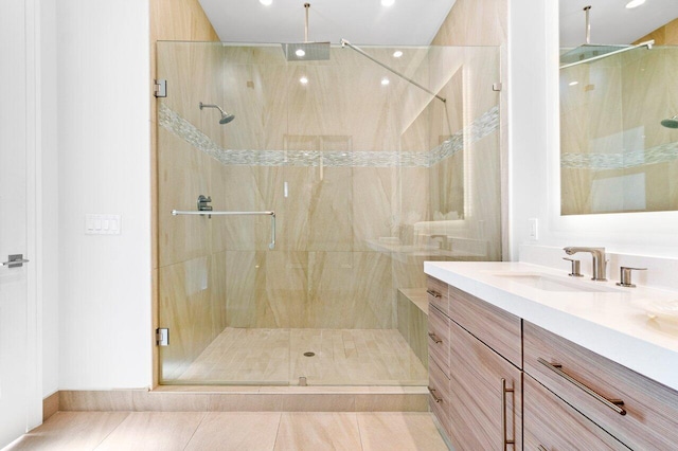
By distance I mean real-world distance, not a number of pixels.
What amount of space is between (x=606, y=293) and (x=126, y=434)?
221 centimetres

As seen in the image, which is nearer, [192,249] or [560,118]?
[560,118]

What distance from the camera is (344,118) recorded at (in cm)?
254

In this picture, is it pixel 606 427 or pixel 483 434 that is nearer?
pixel 606 427

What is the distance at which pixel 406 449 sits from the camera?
1.73 m

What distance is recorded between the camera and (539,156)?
6.36 ft

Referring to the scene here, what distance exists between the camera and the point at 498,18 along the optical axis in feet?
7.09

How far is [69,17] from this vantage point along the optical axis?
208cm

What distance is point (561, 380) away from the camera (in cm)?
87

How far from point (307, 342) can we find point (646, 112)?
2.12 m

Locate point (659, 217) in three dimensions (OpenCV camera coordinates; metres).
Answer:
(1.13, -0.03, 1.28)

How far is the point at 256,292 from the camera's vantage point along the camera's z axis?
2.56 meters

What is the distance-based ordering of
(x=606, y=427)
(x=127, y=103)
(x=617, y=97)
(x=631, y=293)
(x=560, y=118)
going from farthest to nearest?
(x=127, y=103), (x=560, y=118), (x=617, y=97), (x=631, y=293), (x=606, y=427)

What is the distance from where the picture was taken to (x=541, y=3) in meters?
1.89

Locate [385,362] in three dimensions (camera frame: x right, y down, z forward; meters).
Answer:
(0.30, 0.89, 2.35)

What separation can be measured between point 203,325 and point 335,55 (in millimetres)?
2055

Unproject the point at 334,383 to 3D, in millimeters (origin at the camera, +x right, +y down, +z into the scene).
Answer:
(-29, 967, 2211)

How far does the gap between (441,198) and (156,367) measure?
207 cm

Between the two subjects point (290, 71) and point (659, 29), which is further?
point (290, 71)

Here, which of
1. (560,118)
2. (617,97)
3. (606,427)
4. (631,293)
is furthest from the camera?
(560,118)

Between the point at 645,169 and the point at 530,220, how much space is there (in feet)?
2.26

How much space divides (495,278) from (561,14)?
138cm

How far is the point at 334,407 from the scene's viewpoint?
2.10 meters
